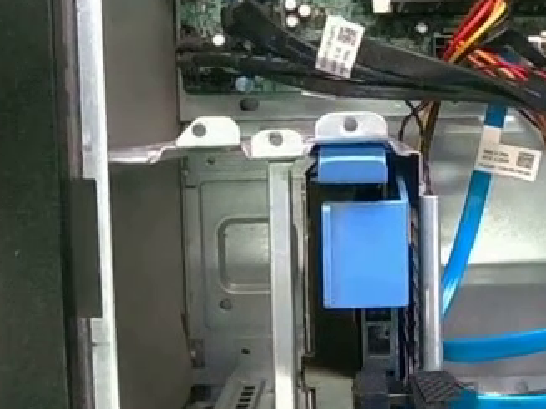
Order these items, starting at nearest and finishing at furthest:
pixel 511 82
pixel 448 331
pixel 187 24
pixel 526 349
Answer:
1. pixel 526 349
2. pixel 511 82
3. pixel 187 24
4. pixel 448 331

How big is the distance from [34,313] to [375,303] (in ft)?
0.253

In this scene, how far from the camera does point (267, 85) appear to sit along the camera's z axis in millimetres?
296

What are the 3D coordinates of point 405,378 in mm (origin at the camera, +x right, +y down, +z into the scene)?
(34, 44, 168)

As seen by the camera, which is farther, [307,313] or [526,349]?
[526,349]

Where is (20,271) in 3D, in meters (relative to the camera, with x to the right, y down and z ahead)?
(-0.054, 0.014, 0.153)

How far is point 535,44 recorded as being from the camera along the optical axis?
10.18 inches

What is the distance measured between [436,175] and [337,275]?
16.4cm

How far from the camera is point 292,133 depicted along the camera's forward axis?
15.7 cm

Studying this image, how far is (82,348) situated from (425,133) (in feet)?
0.476

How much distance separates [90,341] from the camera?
160mm

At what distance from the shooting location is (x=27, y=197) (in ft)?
0.494

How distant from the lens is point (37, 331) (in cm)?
15.4

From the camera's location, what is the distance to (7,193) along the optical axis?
0.151 meters

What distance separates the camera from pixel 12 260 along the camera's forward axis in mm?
153

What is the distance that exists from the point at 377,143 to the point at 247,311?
0.603ft

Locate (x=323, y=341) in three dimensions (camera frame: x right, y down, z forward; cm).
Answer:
(1.3, 3.4, 16.9)

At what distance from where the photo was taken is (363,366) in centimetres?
16.9

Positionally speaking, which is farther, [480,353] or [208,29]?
[208,29]

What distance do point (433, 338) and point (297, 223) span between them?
4.7 centimetres

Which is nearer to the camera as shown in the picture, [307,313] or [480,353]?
[307,313]

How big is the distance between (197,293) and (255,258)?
32mm

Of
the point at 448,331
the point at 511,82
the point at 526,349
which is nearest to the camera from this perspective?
the point at 526,349
